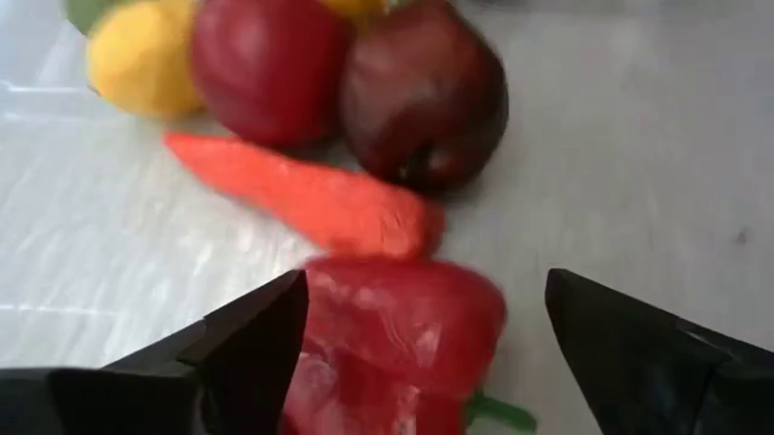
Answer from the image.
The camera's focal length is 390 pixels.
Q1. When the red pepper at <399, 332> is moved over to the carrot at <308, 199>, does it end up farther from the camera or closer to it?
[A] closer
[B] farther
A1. [B] farther

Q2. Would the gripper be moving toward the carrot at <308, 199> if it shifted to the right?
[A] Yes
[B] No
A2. [B] No

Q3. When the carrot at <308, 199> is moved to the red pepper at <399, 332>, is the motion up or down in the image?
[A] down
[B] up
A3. [A] down

